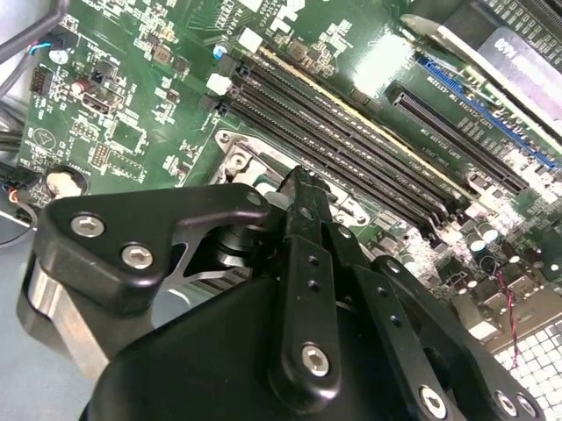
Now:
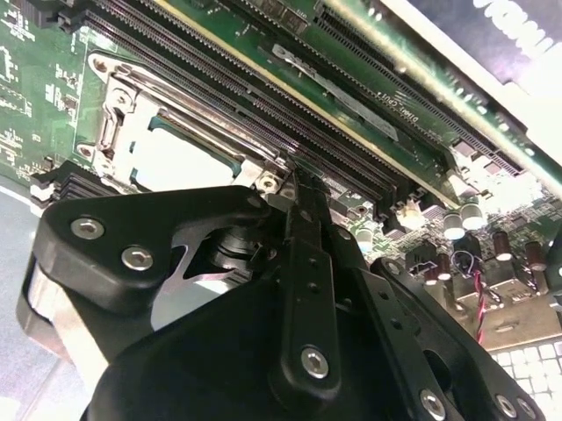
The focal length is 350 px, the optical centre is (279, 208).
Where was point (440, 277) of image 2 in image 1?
[469, 285]
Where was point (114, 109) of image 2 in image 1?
[225, 170]
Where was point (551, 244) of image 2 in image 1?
[540, 249]
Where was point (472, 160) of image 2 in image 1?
[485, 189]
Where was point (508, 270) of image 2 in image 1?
[518, 271]
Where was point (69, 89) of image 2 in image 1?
[187, 158]
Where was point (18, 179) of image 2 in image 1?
hidden
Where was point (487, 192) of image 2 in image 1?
[495, 212]
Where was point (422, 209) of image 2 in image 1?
[461, 224]
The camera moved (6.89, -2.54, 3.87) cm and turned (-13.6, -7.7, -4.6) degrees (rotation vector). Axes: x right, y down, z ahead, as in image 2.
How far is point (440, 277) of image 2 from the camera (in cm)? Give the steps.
In image 1: (469, 285)
Lens distortion: small
Corrected for the turn = (469, 285) rotated by (13.6, 7.7, 4.6) degrees = (524, 221)
Parallax in x = 524 - 440 = 84 px
Pixels from centre = 524 - 279 = 245 px
Depth = (focal length * move right - pixels from centre * move ahead) / parallax = (350 * 6.89 - 245 * 3.87) / 84 = (2411.5 - 948.15) / 84 = 1463.35 / 84 = 17.4 cm
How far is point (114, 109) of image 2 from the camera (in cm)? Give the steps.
In image 1: (225, 170)
Lens distortion: small
Corrected for the turn = (225, 170) rotated by (13.6, 7.7, 4.6) degrees = (278, 80)
Parallax in x = 278 - 114 = 164 px
Pixels from centre = 278 - 279 = -1 px
Depth = (focal length * move right - pixels from centre * move ahead) / parallax = (350 * 6.89 - (-1) * 3.87) / 164 = (2411.5 - (-3.87)) / 164 = 2415.37 / 164 = 14.7 cm
